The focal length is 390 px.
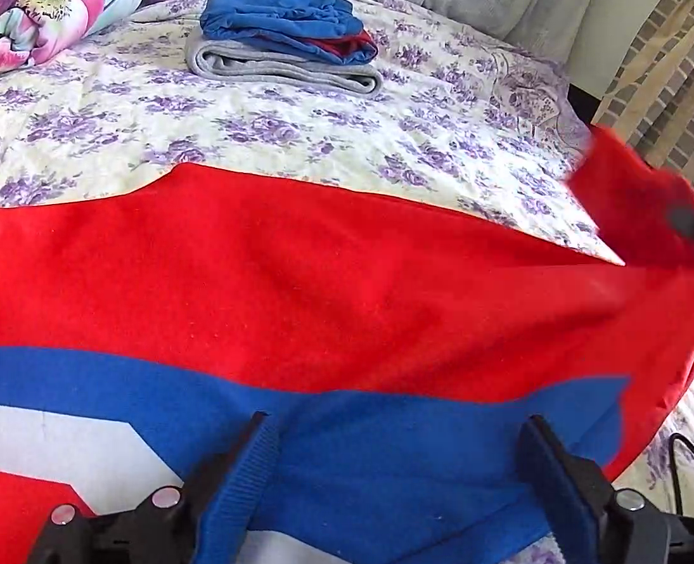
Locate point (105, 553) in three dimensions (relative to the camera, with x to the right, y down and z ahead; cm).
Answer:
(-5.3, 5.3, 5.4)

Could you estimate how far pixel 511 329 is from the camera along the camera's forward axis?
0.451ft

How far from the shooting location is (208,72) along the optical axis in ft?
1.21

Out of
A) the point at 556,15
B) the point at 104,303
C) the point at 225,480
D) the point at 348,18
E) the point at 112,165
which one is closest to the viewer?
the point at 225,480

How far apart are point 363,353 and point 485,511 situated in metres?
0.07

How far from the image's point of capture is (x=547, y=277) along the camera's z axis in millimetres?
156

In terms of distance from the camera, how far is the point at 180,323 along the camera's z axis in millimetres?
120

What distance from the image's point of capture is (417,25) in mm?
651

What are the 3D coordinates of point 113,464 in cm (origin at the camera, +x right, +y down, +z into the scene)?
(-6.4, 4.5, 8.2)

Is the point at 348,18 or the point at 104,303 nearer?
the point at 104,303

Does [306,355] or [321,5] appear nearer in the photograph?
[306,355]

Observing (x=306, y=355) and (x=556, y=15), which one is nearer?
(x=306, y=355)

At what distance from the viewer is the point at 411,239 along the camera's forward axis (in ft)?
0.59

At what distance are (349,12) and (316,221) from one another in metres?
0.44

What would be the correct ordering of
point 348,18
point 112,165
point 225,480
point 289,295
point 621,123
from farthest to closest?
point 621,123
point 348,18
point 112,165
point 289,295
point 225,480

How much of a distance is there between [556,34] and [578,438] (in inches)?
42.62

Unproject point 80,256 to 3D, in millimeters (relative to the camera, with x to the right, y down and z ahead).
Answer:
(-101, -12, 122)

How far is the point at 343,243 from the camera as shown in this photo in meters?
0.17

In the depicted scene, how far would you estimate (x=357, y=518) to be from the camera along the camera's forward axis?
0.287 feet

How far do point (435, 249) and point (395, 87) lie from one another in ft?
1.60

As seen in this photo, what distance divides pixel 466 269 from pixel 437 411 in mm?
76

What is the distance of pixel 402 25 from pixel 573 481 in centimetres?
77.4

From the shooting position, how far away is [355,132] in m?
0.32
